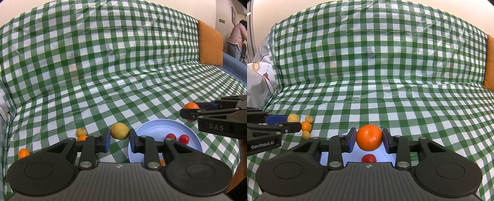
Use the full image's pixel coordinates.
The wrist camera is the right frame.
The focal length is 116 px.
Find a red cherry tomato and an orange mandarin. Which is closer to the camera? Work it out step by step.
Red cherry tomato: pixel (368, 158), depth ≈ 23.4 cm
Orange mandarin: pixel (368, 138), depth ≈ 12.6 cm
Depths: 12.6 < 23.4
Answer: orange mandarin
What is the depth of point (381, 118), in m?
0.37
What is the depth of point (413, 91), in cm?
47.5
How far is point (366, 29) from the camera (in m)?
0.46
